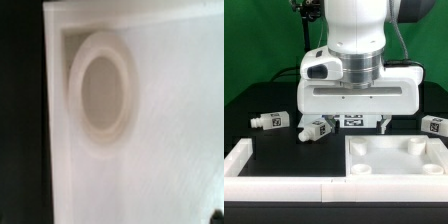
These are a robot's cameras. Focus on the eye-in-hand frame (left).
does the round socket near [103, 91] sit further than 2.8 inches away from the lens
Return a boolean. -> true
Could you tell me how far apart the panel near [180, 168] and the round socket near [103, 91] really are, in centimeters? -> It's about 5.1 centimeters.
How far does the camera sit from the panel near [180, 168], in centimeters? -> Estimated at 14.3 centimeters.
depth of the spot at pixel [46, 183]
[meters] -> 0.136 meters or so.
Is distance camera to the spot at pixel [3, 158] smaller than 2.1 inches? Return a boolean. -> false
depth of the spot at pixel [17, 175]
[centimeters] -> I'd estimate 13.5 centimeters.
